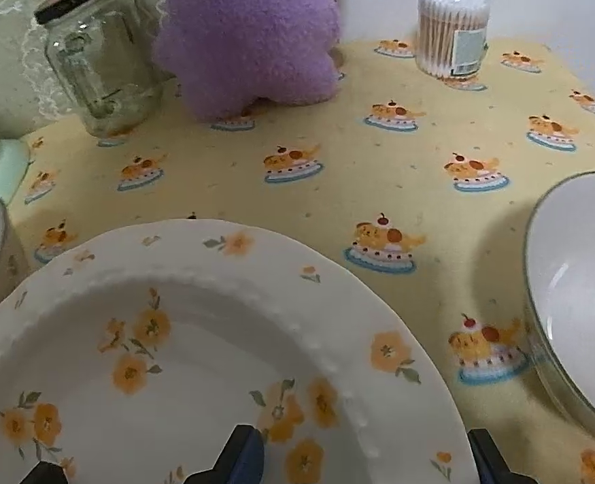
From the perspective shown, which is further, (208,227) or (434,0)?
(434,0)

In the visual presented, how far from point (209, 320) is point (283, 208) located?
12.4 cm

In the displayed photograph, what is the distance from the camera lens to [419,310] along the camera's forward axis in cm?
19.4

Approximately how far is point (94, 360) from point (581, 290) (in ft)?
0.670

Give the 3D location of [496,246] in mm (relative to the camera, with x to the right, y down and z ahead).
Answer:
(106, -1, 209)

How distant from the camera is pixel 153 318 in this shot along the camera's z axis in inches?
5.56

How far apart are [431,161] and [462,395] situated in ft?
0.490

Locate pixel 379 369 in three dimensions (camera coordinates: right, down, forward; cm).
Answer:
(2.1, 3.3, 10.2)

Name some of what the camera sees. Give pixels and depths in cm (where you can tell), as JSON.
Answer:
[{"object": "yellow tablecloth", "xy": [396, 88], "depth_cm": 31.0}, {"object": "plate", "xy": [199, 354], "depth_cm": 13.7}, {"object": "glass jar", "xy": [103, 61]}]

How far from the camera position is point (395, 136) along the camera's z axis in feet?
0.897

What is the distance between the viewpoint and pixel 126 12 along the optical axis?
0.280 meters

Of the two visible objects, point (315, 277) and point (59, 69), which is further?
point (59, 69)

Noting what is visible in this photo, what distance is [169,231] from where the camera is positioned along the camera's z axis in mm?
147

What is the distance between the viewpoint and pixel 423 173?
0.248 meters

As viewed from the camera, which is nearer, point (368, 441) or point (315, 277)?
point (368, 441)

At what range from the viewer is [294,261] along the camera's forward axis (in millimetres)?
129

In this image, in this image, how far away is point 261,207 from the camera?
252mm

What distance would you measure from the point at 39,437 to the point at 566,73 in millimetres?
460
